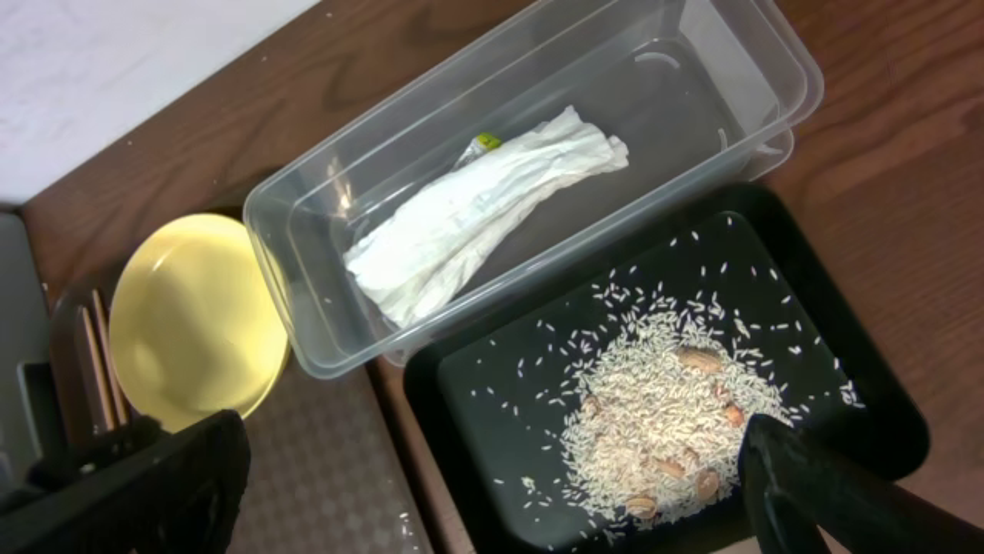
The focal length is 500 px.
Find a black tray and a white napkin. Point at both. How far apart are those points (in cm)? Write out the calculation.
Black tray: at (486, 440), depth: about 36.5 cm
White napkin: at (415, 260), depth: about 35.0 cm
Gap across the image: about 14.0 cm
Depth gap = 36.5 - 35.0 = 1.5 cm
Total distance = sqrt(gap across the image^2 + depth gap^2) = sqrt(14.0^2 + 1.5^2) = 14.1 cm
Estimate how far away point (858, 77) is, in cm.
32.6
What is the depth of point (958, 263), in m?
0.30
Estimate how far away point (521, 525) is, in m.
0.35
